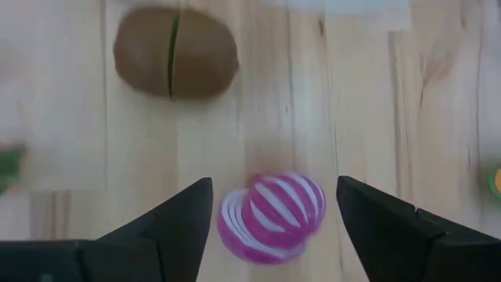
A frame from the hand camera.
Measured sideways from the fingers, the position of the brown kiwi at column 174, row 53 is 5 cm left.
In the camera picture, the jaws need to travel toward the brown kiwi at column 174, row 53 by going up.
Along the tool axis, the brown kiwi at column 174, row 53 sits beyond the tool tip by 4 cm.
